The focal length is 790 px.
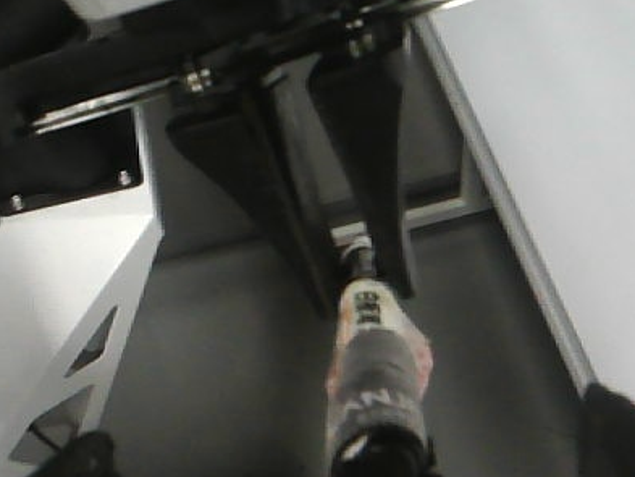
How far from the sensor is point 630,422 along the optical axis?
105mm

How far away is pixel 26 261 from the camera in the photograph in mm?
534

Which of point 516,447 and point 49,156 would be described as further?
point 516,447

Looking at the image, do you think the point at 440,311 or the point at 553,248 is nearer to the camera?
the point at 553,248

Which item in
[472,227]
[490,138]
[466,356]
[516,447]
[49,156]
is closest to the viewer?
[49,156]

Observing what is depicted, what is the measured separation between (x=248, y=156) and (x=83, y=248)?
1.174 ft

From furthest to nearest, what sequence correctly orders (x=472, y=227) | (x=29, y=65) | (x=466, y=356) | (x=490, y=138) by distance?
1. (x=472, y=227)
2. (x=466, y=356)
3. (x=490, y=138)
4. (x=29, y=65)

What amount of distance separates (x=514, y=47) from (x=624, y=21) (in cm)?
10.8

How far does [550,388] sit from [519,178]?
0.79 meters

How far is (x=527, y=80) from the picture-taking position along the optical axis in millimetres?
588

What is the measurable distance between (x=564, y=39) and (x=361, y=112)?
15.85 inches

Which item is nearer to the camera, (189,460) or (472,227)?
(189,460)

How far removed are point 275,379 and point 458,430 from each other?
0.32 m

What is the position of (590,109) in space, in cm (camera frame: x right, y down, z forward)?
(18.2, -8.6, 53.0)

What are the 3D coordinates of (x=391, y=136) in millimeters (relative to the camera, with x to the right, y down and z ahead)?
(19, -26, 206)

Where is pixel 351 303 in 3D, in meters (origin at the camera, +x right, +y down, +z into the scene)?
(0.009, 0.017, 0.208)

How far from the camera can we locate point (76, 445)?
0.10m

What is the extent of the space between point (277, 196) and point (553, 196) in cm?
38.9

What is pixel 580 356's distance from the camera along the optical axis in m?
0.52

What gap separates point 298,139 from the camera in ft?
0.70

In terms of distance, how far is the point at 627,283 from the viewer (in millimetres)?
488

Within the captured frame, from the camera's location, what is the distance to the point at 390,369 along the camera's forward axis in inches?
6.44

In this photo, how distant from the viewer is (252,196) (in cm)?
20.6
